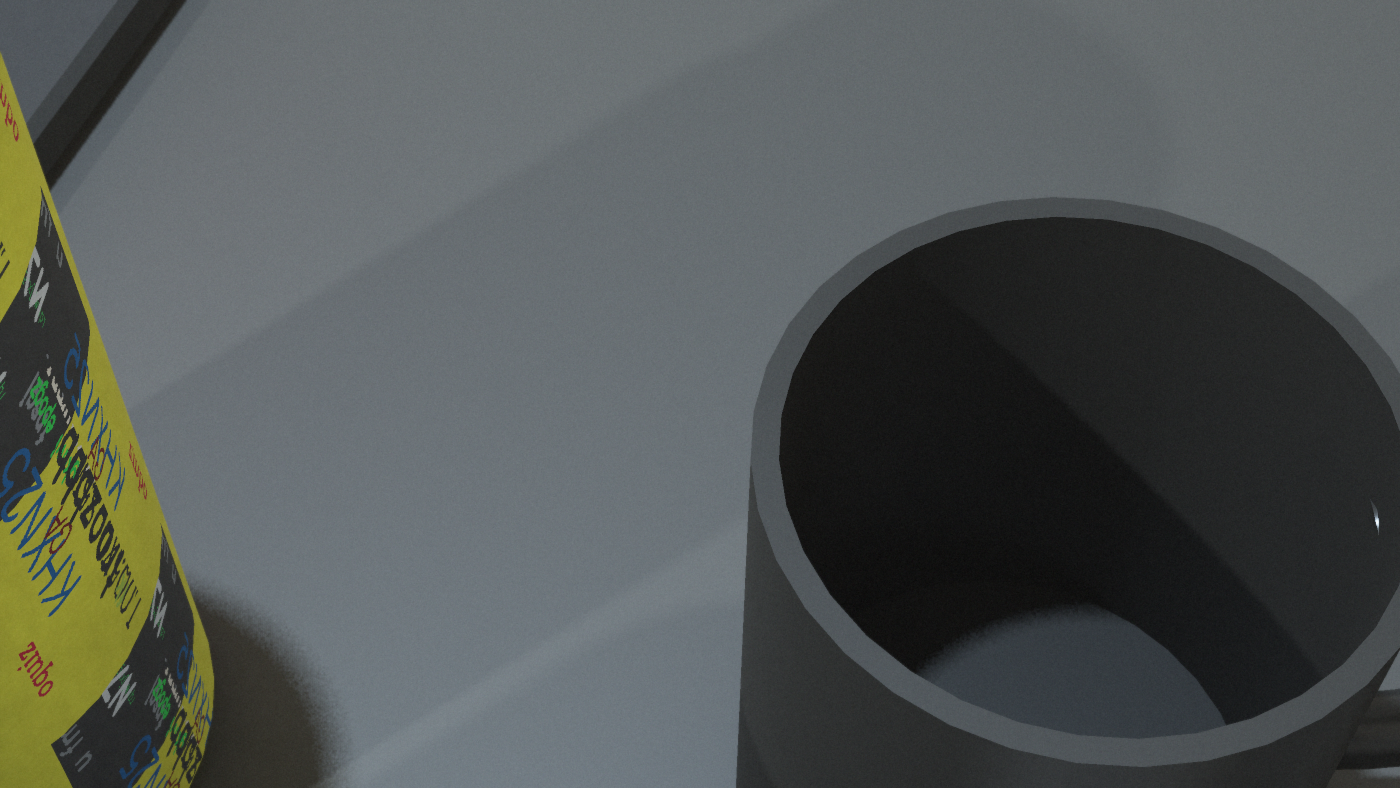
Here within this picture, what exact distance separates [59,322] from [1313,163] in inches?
8.83

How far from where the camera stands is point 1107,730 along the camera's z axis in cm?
29.9

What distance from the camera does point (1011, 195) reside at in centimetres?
36.2

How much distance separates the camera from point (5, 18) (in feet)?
1.208

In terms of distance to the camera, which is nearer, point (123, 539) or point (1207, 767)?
point (1207, 767)

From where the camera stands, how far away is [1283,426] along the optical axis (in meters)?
0.256

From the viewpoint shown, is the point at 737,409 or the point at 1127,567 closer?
the point at 1127,567

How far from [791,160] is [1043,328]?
109mm

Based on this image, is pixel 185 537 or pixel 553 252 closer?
pixel 185 537

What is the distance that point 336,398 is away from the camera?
33.6 cm

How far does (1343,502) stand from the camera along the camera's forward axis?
0.249 m

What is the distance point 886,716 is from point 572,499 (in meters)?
0.117

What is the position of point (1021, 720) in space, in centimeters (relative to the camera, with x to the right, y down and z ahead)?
(4.4, 4.5, 29.9)

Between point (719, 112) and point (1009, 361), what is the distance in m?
0.117

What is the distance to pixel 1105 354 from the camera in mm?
267

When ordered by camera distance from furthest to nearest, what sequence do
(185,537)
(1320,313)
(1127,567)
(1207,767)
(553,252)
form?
1. (553,252)
2. (185,537)
3. (1127,567)
4. (1320,313)
5. (1207,767)

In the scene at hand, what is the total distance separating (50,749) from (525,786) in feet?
0.227

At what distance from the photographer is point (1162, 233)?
24.8 cm

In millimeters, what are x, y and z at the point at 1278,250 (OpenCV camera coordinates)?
(95, -24, 355)

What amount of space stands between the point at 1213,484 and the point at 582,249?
0.121 metres

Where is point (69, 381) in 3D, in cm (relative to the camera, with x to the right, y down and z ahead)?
(-6.6, -0.1, 22.8)

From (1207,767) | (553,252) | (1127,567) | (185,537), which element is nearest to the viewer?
(1207,767)

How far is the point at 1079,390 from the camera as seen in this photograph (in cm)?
27.4
